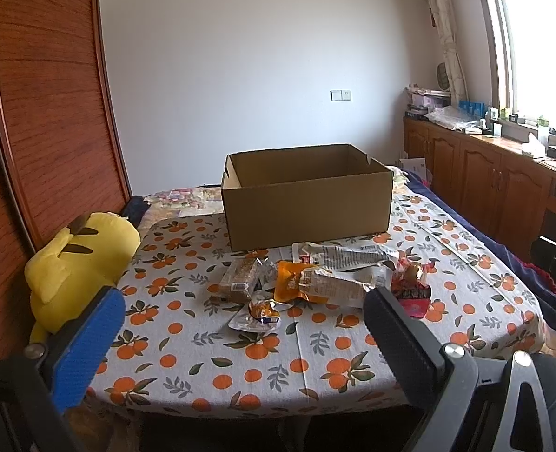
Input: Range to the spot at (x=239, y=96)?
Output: 2.00m
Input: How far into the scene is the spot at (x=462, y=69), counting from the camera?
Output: 1.64m
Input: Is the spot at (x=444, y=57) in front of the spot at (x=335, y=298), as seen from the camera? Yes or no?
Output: no
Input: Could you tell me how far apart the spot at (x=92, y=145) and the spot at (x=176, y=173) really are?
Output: 1.28m
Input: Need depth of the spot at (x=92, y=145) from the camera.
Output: 0.95m
